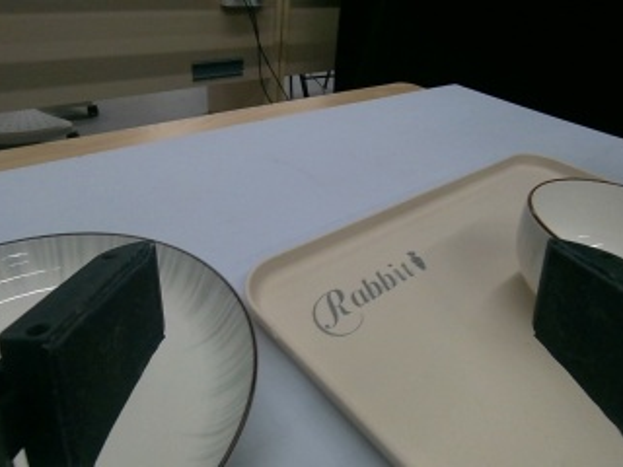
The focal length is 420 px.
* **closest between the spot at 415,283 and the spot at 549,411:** spot at 549,411
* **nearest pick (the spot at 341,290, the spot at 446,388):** spot at 446,388
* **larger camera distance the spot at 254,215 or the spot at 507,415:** spot at 254,215
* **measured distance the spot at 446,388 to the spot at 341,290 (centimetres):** 8.1
